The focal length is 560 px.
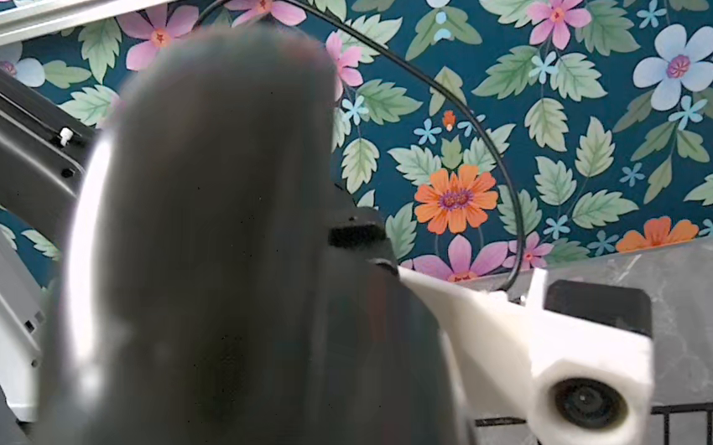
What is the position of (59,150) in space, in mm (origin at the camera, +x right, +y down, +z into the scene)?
(-155, -35, 279)

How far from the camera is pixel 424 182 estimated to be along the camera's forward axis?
2.445ft

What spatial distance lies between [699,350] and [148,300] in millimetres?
631

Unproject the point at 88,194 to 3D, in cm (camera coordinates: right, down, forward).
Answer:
(-3.0, -0.3, 6.1)

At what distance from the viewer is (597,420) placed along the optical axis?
0.608ft

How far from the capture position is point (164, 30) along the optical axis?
63.3 cm

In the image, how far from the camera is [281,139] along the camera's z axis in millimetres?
67

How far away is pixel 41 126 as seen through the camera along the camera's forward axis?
28.2 centimetres

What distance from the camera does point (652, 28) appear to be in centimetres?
68.5

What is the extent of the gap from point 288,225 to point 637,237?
82.6 centimetres

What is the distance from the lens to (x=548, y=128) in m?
0.727

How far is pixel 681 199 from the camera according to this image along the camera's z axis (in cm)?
77.9

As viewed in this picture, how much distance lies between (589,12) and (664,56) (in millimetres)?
104

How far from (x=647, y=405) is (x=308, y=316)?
5.93 inches

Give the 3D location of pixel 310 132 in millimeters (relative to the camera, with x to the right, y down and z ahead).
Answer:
(-6, -10, 71)

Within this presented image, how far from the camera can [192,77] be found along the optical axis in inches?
2.62

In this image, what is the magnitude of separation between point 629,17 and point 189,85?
0.711 m
